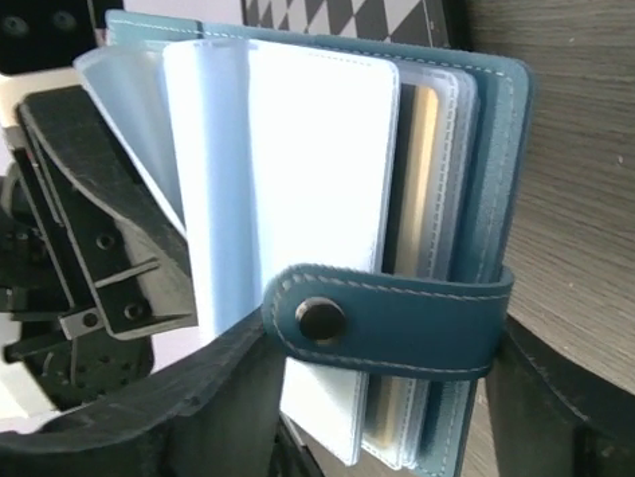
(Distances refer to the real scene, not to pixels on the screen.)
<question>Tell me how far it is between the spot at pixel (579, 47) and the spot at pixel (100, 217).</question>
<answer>roughly 19.6 centimetres</answer>
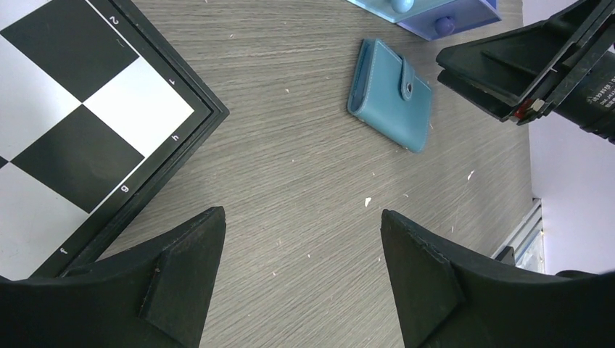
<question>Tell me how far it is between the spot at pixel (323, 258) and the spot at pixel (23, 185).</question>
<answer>roughly 20.1 centimetres</answer>
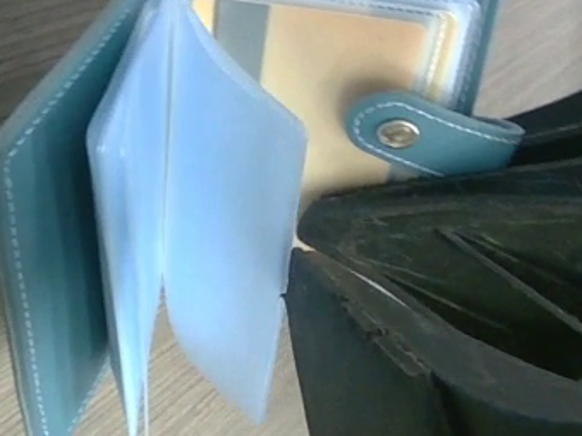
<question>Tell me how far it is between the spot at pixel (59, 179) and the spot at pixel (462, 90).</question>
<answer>roughly 9.9 centimetres</answer>
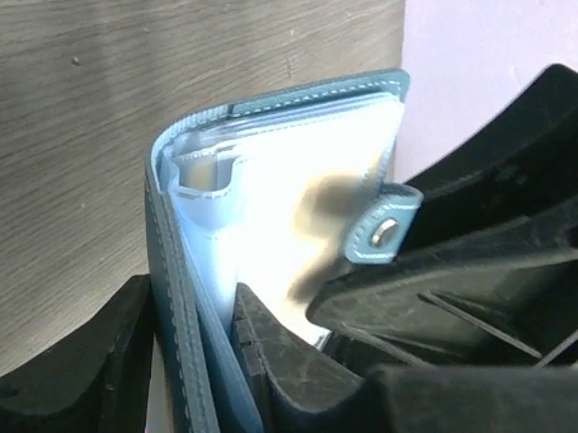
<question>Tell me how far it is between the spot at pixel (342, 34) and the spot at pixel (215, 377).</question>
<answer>roughly 42.3 centimetres</answer>
